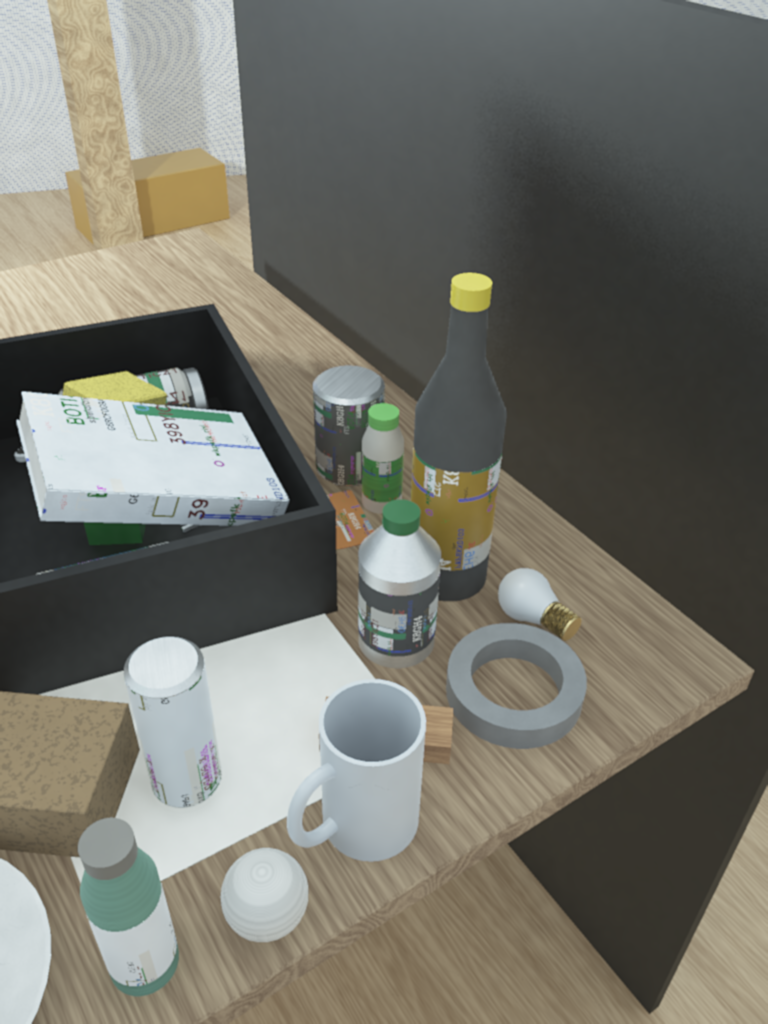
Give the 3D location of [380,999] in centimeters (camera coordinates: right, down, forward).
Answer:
(-0.5, 72.6, 136.0)

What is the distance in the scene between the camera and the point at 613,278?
2.972ft

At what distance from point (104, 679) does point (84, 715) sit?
0.103m

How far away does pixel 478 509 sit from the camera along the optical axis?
78.4 centimetres

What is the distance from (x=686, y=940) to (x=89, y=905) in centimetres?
96.3

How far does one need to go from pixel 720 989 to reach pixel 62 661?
1.167 metres

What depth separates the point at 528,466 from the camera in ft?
3.720

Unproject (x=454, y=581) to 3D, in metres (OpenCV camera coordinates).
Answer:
(0.064, 0.063, 0.832)

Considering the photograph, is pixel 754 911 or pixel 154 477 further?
pixel 754 911

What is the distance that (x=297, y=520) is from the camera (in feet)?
2.461

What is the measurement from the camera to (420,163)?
3.630 ft

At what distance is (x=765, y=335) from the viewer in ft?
2.562

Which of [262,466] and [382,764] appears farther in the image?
[262,466]

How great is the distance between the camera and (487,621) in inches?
32.66

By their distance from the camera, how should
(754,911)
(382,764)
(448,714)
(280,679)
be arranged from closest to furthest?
(382,764) < (448,714) < (280,679) < (754,911)

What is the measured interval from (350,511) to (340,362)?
1.001 feet

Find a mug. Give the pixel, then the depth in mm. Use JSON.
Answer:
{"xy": [360, 790], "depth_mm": 591}

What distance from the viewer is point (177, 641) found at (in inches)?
24.53
